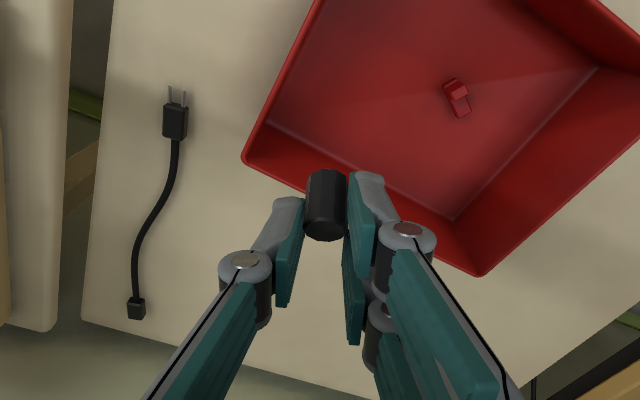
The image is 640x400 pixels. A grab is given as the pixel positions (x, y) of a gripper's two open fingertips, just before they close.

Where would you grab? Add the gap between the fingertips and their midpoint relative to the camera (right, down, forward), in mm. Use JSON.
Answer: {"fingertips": [[417, 105], [491, 76]], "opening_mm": 65, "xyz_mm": [118, -96, 301]}

